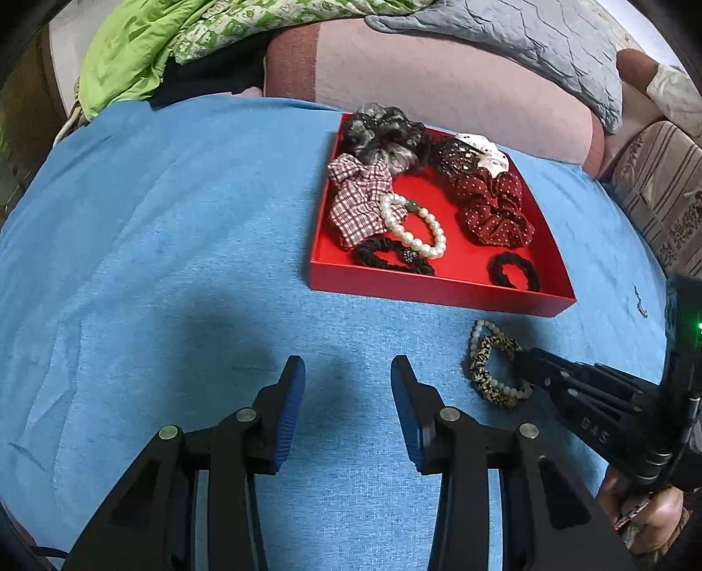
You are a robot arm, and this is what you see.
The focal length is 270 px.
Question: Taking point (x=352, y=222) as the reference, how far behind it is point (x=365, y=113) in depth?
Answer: Point (x=365, y=113) is 5.5 cm farther back.

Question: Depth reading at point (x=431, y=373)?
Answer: Close to 17.6 cm.

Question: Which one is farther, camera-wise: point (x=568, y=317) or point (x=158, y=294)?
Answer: point (x=568, y=317)

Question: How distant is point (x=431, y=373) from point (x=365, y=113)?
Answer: Looks like 26.8 cm.

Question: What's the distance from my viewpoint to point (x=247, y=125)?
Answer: Somewhere near 31.3 cm.

